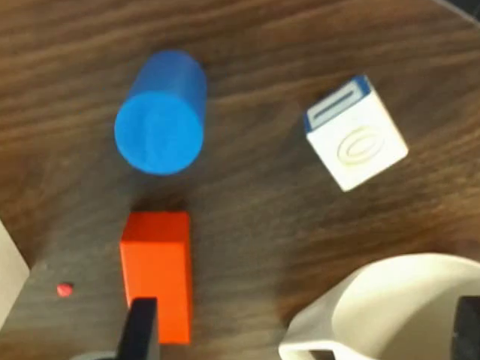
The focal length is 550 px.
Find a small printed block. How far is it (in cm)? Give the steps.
Position in the image: (353, 134)
Edges: (328, 95), (379, 172)
Span in pixels = sqrt((379 - 328)^2 + (172 - 95)^2) = 92 px
Real span ≈ 3.8 cm
Distance from the camera = focal length * real span / span in pixels = 550 * 3.8 / 92 = 22.7 cm
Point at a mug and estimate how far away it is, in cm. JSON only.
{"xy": [403, 294], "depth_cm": 26.4}
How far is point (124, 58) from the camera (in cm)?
22.9
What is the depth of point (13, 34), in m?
0.225
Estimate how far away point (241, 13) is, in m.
0.218
